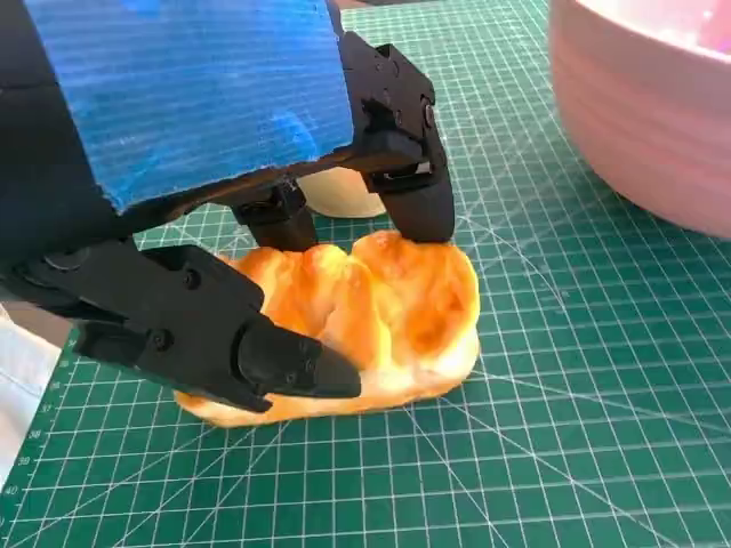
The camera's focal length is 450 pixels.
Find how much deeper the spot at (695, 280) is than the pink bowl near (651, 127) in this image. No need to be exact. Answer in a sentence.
The spot at (695, 280) sits 4cm further back.
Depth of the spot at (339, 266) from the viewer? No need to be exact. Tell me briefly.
About 15cm.
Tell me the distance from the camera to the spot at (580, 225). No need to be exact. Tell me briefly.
Roughly 22cm from the viewpoint.
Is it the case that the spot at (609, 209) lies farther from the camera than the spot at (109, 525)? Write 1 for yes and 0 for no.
1
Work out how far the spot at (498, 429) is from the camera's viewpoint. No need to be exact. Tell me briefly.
16cm.
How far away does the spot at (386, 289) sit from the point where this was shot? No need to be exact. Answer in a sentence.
The camera is 15cm from the spot at (386, 289).
